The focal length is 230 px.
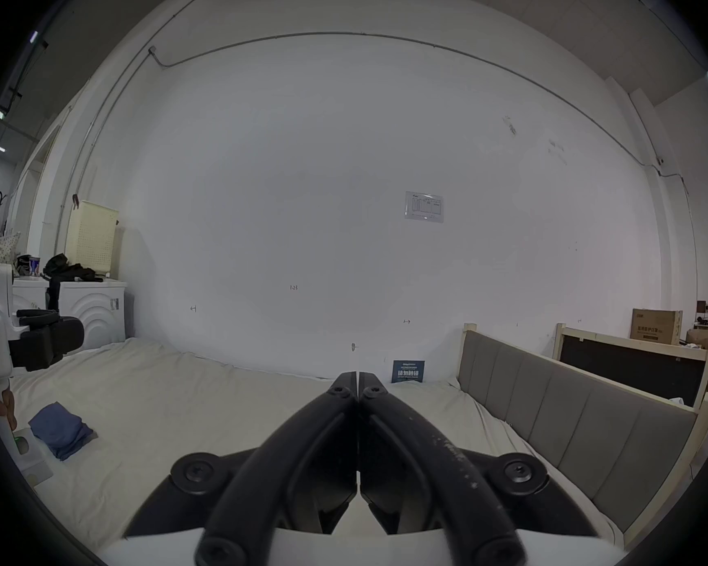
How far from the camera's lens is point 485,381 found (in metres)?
0.815

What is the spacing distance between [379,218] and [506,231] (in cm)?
81.3

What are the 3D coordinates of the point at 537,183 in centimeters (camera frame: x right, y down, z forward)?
(131.6, -70.7, 121.1)

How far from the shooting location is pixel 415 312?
1198 mm

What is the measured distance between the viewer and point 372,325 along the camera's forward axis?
1197 millimetres

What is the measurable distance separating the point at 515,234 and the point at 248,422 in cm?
167.0

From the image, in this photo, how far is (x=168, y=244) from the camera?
119.4cm

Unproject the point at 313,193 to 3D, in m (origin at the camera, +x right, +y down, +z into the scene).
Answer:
(-0.226, -0.489, 1.200)

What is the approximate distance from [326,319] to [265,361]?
42.7 cm

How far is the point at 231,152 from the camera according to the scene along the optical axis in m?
1.199

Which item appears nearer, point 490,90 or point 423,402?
point 423,402

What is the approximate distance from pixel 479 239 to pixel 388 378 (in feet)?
3.116

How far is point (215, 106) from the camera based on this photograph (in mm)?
1199

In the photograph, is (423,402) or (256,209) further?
(256,209)

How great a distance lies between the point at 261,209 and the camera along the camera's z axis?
47.15 inches

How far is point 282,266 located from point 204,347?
71.6cm

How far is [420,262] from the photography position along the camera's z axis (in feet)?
3.940

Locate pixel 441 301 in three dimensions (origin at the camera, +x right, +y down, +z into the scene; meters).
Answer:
(0.474, 0.106, 1.199)

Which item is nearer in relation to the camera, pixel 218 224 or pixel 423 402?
pixel 423 402

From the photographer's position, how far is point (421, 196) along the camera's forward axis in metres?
1.204

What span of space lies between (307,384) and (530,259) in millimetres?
1512
